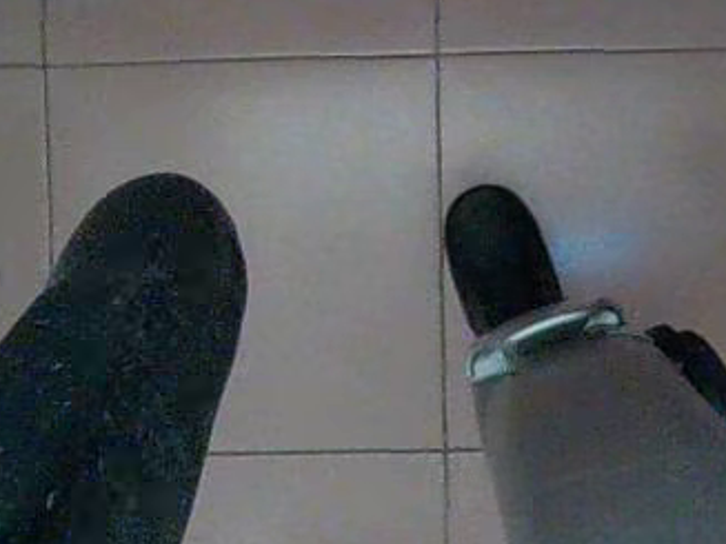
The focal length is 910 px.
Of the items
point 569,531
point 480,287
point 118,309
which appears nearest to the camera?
point 118,309

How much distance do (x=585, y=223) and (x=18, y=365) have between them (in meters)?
0.60

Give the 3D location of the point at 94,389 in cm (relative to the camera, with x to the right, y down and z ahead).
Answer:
(-2.0, 0.9, 7.0)

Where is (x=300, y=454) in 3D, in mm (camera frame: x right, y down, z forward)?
(-44, 135, 692)

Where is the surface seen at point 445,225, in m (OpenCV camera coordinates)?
(0.061, -0.035, 0.656)

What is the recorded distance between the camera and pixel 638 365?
0.883 feet

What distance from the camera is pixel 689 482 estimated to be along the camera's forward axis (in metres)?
0.19

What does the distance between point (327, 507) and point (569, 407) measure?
0.47 meters

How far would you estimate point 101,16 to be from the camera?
0.66 m

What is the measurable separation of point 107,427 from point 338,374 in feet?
2.00

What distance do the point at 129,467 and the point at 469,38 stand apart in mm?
597

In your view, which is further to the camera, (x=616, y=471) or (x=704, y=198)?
(x=704, y=198)

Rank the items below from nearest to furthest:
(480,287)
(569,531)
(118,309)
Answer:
(118,309) → (569,531) → (480,287)

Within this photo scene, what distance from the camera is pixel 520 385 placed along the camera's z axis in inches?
11.57

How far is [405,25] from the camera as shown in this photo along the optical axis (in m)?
0.64

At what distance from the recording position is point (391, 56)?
2.104 feet

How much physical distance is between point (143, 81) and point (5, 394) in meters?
0.63

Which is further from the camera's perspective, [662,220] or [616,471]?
[662,220]

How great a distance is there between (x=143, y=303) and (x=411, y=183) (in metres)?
0.58

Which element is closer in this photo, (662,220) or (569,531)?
(569,531)

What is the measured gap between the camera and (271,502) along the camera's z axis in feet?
2.30

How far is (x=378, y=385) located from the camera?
26.60 inches

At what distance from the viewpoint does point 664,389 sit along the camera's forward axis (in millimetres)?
243
